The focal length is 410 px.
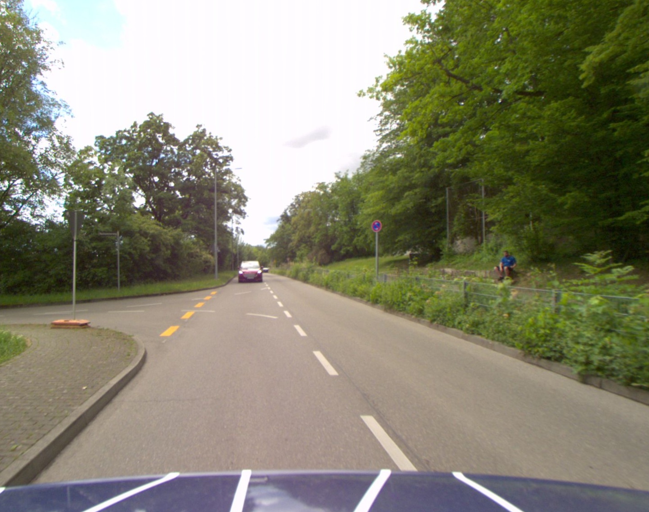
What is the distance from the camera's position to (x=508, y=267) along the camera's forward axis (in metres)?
18.6

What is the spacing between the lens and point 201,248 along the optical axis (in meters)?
44.8

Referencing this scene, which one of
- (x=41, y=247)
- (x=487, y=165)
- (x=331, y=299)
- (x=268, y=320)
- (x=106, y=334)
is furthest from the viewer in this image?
(x=41, y=247)

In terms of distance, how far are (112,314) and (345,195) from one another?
58.3 metres

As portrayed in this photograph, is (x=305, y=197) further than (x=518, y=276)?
Yes

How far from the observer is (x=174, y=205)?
104 ft

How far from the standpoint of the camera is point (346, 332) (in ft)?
31.6

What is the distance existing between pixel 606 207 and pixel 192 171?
1134 inches

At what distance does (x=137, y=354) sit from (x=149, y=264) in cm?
1902

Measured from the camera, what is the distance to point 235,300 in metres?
17.6

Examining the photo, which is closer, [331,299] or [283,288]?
[331,299]

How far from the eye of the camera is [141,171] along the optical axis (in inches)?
1136

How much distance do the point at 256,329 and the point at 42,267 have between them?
15.4 metres

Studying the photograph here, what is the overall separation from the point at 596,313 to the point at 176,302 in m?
15.3

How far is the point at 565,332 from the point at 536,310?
1111 millimetres

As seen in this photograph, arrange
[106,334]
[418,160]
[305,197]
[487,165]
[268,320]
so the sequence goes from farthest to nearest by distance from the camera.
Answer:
[305,197], [418,160], [487,165], [268,320], [106,334]

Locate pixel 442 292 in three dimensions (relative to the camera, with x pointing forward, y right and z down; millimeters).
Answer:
(10309, 2617, 856)

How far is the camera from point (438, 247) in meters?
28.6

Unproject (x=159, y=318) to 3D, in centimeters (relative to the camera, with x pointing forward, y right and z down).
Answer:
(1247, -539, 203)

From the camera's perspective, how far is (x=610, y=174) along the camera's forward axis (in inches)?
613

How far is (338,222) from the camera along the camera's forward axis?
217 ft

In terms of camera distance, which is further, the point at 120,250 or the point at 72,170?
the point at 72,170

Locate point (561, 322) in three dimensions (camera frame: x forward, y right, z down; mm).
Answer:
(6533, 3216, 944)
